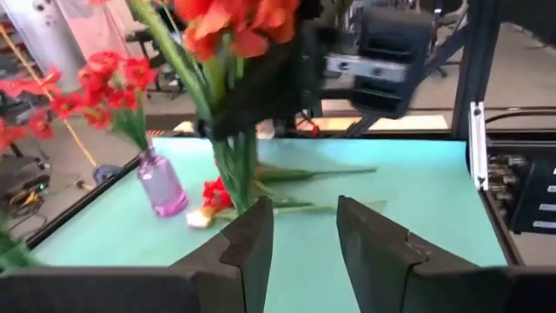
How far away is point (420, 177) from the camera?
0.495 meters

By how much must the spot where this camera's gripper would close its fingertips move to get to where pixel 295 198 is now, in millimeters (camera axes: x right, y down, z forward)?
(17, 51, 390)

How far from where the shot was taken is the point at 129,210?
55.1 centimetres

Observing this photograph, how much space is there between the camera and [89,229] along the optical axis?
520 mm

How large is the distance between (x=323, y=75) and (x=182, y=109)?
3656mm

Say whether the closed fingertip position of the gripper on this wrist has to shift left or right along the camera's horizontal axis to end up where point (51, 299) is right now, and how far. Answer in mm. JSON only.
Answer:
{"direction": "left", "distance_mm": 39}

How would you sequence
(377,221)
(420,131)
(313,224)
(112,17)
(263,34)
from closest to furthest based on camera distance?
(377,221), (263,34), (313,224), (420,131), (112,17)

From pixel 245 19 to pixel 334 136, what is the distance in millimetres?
474

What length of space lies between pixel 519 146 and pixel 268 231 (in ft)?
2.012

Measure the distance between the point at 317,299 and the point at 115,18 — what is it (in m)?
6.087

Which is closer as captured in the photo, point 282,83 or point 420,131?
point 282,83

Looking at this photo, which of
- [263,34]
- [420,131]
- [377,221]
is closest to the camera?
[377,221]

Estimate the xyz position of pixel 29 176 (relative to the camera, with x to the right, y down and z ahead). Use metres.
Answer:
(-2.343, 0.166, 2.602)

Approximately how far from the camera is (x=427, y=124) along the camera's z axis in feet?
2.110

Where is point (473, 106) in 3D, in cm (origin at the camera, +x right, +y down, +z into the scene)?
(33.7, -9.2, 48.6)

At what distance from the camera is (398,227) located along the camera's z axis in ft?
0.256

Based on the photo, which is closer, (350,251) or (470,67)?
(350,251)

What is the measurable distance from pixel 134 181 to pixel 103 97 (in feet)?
1.063

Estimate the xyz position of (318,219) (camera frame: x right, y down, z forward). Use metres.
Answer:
(0.061, 0.097, 0.451)

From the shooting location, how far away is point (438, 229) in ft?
1.300

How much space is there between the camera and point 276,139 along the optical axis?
0.661 m

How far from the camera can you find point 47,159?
2.825 m

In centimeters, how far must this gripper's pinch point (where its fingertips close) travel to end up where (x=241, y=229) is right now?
4.0

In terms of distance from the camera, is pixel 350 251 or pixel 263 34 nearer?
pixel 350 251

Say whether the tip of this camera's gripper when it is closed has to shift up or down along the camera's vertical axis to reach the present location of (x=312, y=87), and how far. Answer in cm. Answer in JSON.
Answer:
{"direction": "up", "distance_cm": 6.4}

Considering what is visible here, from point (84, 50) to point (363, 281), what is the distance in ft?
20.296

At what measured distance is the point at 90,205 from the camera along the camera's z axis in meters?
0.585
